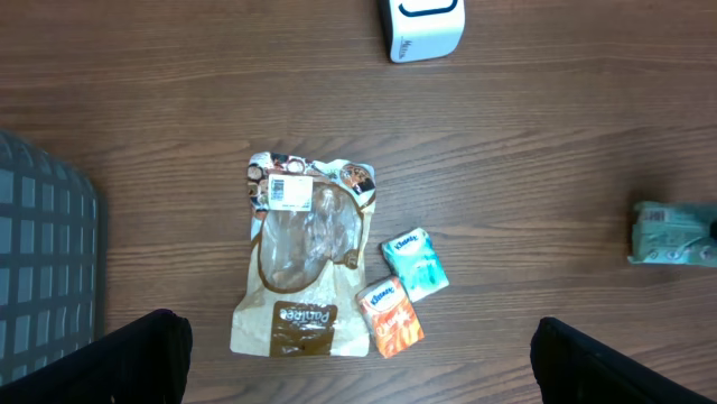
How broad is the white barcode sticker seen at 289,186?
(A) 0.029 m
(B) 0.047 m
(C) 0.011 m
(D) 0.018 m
(B) 0.047 m
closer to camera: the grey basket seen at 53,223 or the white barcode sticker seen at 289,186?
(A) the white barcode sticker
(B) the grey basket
(B) the grey basket
